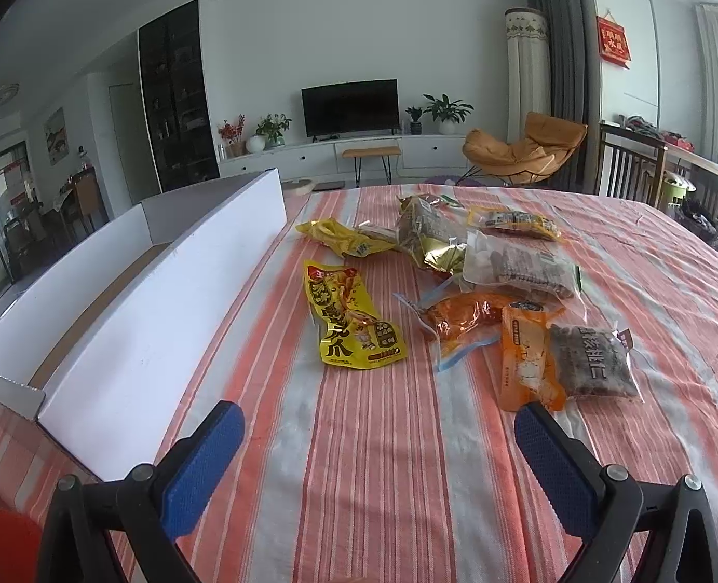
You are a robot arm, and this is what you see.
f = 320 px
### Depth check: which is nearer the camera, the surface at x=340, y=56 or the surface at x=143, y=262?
surface at x=143, y=262

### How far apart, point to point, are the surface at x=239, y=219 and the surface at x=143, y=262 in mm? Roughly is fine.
328

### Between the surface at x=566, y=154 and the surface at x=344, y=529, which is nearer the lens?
surface at x=344, y=529

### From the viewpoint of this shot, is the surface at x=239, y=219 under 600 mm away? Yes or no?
yes

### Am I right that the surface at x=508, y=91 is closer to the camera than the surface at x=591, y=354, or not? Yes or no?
no

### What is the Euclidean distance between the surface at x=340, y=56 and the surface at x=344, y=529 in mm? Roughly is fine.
3138

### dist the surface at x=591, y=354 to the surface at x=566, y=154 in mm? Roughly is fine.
2190

